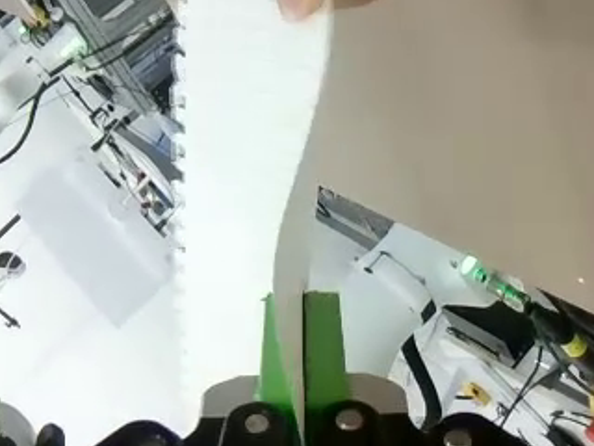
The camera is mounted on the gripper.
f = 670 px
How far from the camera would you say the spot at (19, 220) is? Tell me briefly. It's about 2.49 m away.
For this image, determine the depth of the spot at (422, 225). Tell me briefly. About 0.64 m from the camera.
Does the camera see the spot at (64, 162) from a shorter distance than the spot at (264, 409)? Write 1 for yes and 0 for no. 0
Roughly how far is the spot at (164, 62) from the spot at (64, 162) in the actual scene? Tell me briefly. Close to 0.57 m.
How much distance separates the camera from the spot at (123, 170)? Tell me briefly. The spot at (123, 170) sits about 2.56 m away.
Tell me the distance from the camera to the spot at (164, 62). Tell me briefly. Maybe 2.38 m.
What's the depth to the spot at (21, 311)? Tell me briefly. That's 2.49 m.
